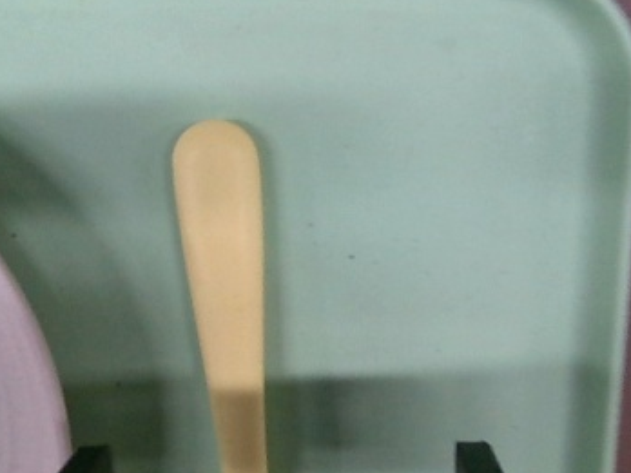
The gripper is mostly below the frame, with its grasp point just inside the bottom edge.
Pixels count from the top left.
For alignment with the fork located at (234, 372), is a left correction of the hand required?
yes
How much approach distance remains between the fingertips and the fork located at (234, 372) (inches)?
around 1.1 in
